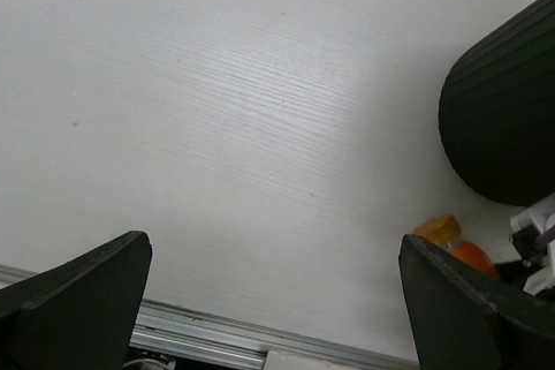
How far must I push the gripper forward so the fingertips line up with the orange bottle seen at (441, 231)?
16.5 centimetres.
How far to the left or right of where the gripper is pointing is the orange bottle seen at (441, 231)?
Right: 15.1 centimetres.
